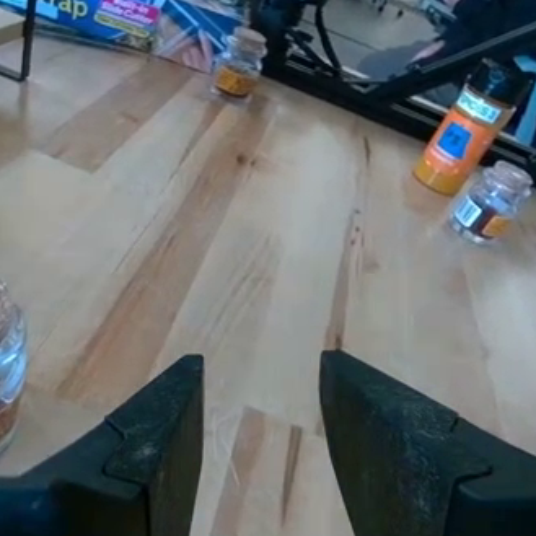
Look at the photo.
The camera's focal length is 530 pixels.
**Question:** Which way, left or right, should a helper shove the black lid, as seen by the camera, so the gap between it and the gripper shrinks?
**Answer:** left

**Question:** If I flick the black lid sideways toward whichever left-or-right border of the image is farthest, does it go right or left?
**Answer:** left

